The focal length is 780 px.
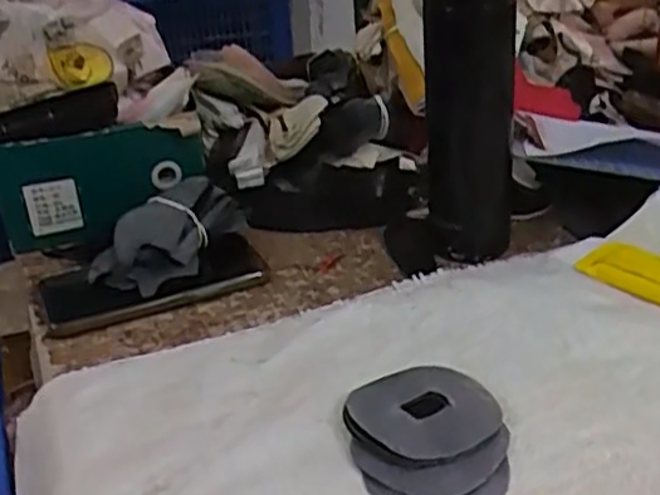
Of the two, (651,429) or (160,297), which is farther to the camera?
(160,297)

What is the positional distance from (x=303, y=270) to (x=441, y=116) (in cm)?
16.3

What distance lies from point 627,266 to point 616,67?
0.347m

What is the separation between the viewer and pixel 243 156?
728 millimetres

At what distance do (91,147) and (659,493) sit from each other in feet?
1.490

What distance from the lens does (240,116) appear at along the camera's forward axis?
831mm

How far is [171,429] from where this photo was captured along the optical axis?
453 mm

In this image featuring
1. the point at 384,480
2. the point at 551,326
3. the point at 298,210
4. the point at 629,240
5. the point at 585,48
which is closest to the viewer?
the point at 384,480

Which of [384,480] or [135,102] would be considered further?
[135,102]

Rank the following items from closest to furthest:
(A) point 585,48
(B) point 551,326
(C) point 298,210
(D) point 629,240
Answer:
1. (B) point 551,326
2. (D) point 629,240
3. (C) point 298,210
4. (A) point 585,48

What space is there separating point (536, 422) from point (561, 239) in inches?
9.12

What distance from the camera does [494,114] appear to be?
597 millimetres

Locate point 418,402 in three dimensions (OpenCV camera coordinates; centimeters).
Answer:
(5.1, 9.0, 45.2)

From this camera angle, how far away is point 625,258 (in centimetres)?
58.9

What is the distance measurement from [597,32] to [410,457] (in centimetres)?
62.1

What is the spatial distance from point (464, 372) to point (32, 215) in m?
0.373

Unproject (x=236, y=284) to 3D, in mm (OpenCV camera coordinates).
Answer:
(-70, 28, 592)

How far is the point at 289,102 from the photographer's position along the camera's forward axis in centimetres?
84.8

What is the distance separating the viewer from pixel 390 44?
31.96 inches

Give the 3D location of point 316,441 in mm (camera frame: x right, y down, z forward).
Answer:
(-8, 110, 444)

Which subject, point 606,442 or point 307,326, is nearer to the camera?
point 606,442

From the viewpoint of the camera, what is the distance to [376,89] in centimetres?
80.2

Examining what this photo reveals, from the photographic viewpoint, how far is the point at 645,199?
24.26 inches
